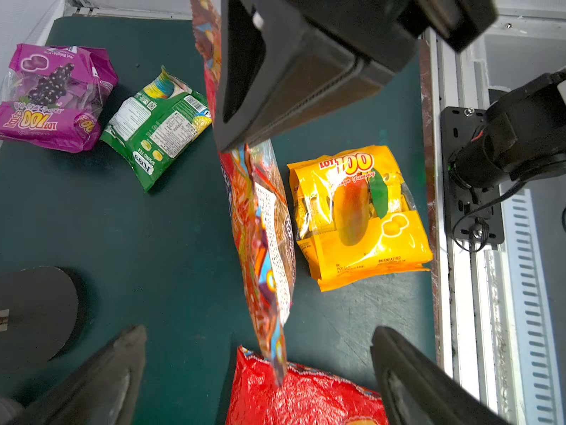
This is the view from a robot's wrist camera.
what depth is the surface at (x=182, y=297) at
12.6 in.
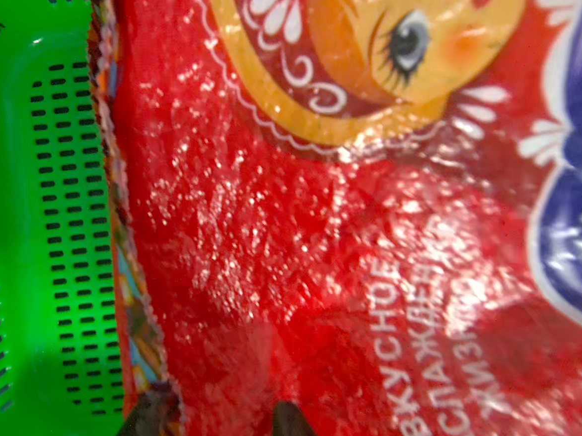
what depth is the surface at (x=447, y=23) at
3.6 in.
